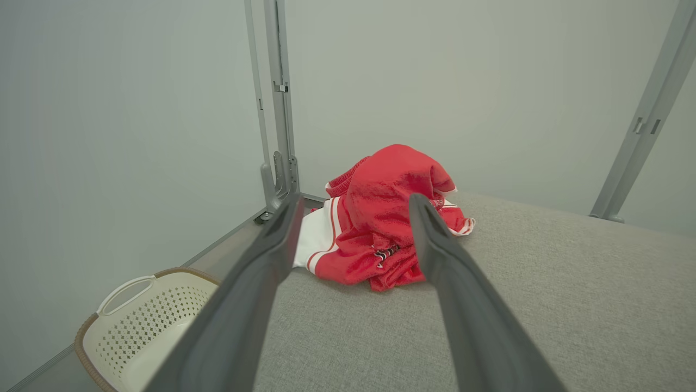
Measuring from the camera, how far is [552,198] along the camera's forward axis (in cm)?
72.3

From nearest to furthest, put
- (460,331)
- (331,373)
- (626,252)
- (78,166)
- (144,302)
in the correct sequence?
(460,331), (331,373), (626,252), (78,166), (144,302)

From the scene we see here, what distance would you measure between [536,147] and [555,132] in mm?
53

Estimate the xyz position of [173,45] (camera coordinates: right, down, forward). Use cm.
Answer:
(-38.3, -30.9, 56.5)

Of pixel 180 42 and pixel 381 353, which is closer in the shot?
pixel 381 353

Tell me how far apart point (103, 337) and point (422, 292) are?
635 millimetres

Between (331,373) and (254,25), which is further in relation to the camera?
(254,25)

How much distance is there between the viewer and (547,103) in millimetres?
641

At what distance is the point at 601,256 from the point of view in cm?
34.1

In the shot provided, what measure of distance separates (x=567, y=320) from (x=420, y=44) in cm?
68.1

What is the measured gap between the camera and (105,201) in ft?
1.670

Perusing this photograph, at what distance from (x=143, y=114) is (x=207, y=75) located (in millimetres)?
189

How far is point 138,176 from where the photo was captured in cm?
55.8

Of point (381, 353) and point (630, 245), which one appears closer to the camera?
point (381, 353)

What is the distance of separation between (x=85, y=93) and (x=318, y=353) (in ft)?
1.886

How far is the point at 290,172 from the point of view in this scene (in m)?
1.078

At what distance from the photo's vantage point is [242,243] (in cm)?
92.9

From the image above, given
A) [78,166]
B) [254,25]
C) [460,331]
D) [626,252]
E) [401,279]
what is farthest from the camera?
[254,25]

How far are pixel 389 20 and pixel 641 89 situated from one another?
60.3 cm

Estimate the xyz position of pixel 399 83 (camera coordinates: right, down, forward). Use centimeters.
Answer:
(14.5, -30.1, 76.7)

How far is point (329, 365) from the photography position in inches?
9.39

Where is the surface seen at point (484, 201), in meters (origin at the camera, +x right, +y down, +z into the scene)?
(0.247, 0.025, 0.482)

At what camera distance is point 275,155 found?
1.052 meters
